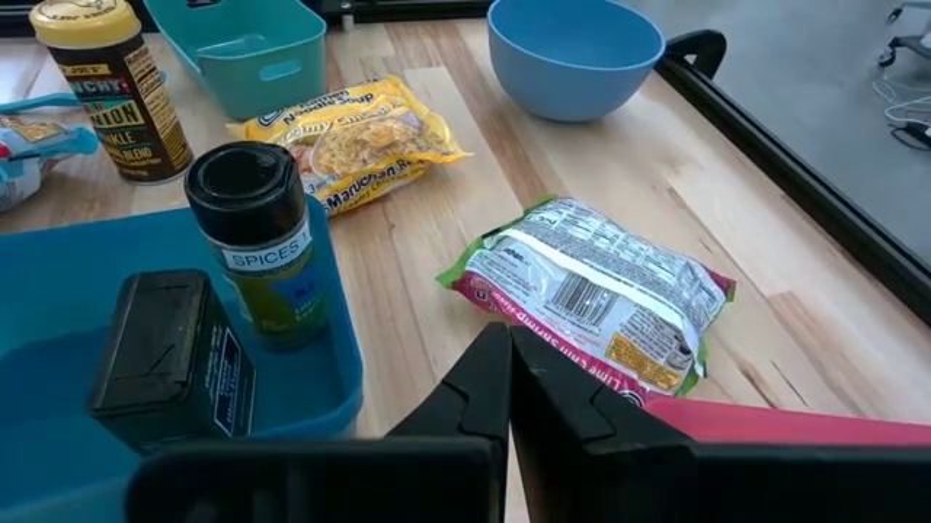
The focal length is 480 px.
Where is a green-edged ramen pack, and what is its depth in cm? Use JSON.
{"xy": [604, 291], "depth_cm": 25.3}
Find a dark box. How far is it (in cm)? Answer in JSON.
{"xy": [166, 356], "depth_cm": 16.2}
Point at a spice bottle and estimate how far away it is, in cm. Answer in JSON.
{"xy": [262, 238], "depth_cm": 19.3}
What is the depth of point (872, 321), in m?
0.310
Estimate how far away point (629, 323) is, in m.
0.243
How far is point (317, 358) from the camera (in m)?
0.257
